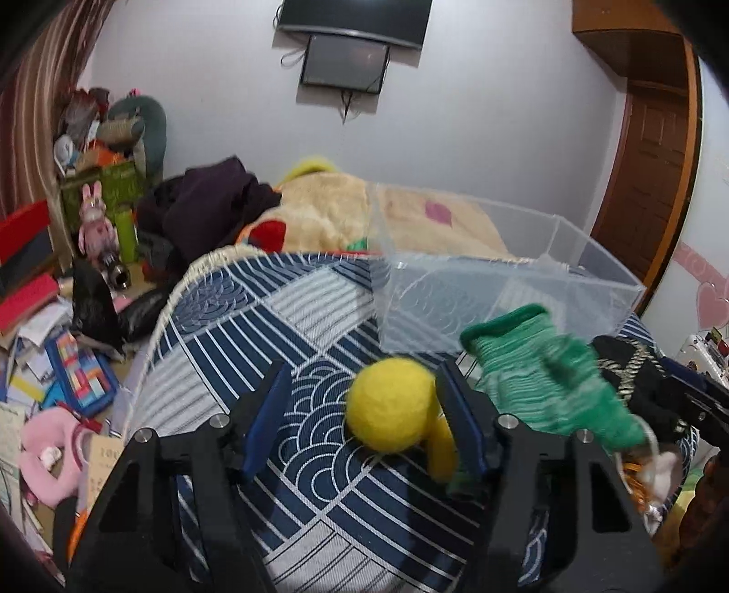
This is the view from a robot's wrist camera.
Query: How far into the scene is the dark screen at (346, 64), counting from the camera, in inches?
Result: 39.5 inches, roughly.
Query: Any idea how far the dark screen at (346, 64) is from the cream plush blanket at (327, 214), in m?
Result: Close to 0.974 meters.
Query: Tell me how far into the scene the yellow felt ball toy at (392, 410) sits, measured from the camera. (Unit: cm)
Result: I'd say 11.5 centimeters.
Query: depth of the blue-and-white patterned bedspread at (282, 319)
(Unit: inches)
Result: Its depth is about 8.0 inches.
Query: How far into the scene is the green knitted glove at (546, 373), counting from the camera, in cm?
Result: It's 9.7 centimeters away.
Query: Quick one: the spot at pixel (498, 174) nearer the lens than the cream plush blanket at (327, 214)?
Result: no
